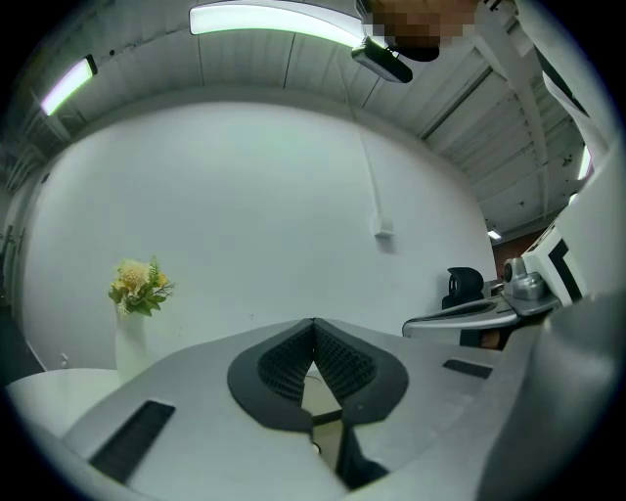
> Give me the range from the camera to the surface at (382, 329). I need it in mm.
517 mm.
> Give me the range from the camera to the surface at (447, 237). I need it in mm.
802 mm.
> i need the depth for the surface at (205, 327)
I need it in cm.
37.5 cm.
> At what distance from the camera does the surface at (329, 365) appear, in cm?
8.4 cm.
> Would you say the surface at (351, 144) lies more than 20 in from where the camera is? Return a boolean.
True
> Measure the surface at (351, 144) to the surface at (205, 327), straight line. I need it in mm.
1124 mm.
